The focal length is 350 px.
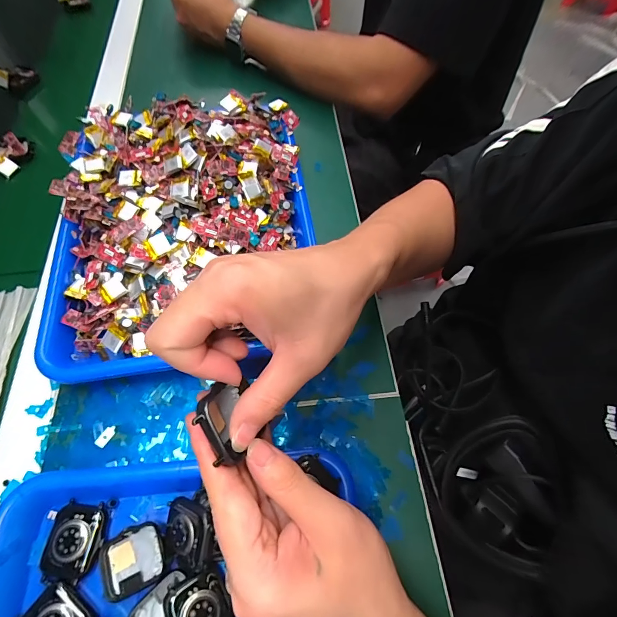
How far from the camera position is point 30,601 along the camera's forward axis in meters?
0.24

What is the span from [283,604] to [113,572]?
169 millimetres

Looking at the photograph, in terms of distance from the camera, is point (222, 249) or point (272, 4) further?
point (272, 4)

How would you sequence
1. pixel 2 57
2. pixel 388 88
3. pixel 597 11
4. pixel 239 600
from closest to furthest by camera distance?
pixel 239 600 < pixel 388 88 < pixel 2 57 < pixel 597 11

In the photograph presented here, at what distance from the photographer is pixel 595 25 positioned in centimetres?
170.7

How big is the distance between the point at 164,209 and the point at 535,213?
1.055 ft

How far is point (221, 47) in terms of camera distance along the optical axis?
53.1 cm

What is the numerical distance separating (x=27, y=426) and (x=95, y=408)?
0.05 m

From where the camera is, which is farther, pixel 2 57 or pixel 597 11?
pixel 597 11

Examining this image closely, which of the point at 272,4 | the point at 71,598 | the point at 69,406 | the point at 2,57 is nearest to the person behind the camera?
the point at 71,598

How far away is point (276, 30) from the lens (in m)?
0.48

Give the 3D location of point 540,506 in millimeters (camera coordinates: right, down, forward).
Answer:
(211, 180, 318)

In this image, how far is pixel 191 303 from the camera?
15.7 centimetres

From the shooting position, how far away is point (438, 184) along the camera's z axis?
1.069 ft

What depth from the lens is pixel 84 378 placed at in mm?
285

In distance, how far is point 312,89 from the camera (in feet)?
1.62

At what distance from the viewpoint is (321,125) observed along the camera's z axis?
47.8 centimetres

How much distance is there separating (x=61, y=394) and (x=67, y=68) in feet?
4.10

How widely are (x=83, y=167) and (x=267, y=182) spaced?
194mm

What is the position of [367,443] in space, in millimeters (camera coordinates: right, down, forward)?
(50, 115, 297)

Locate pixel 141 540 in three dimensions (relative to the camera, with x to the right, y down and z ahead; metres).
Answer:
(-0.120, 0.167, 0.251)

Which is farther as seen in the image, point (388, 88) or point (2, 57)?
point (2, 57)

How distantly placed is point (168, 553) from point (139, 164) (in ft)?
1.14
